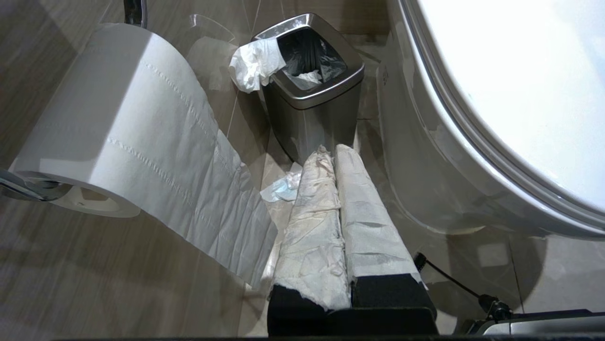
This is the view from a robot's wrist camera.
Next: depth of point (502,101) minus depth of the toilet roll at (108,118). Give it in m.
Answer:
The depth offset of point (502,101) relative to the toilet roll at (108,118) is 0.189 m.
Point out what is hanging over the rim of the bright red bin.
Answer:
Crumpled white tissue, but the bin is silver-grey, not red.
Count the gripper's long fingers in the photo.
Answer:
The gripper has two long fingers.
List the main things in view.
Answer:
toilet roll, waste bin, toilet, crumpled tissue, gripper fingers
